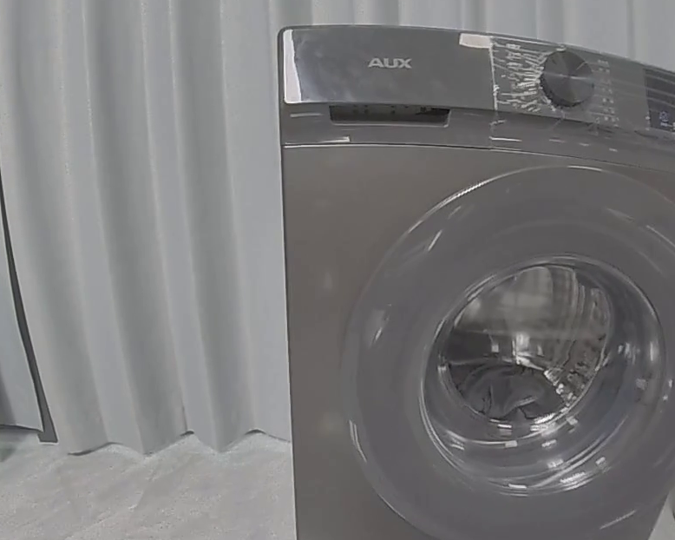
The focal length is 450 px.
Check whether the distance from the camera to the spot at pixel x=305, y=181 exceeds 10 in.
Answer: Yes
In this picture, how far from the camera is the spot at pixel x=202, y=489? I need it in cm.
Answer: 97.3 cm from the camera.
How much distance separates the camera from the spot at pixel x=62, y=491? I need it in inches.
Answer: The camera is 36.2 in from the spot at pixel x=62, y=491.
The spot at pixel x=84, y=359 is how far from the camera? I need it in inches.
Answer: 42.6 in from the camera.
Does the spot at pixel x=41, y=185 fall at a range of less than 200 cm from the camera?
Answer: Yes
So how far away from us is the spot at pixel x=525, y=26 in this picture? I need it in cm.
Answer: Maybe 97.8 cm.
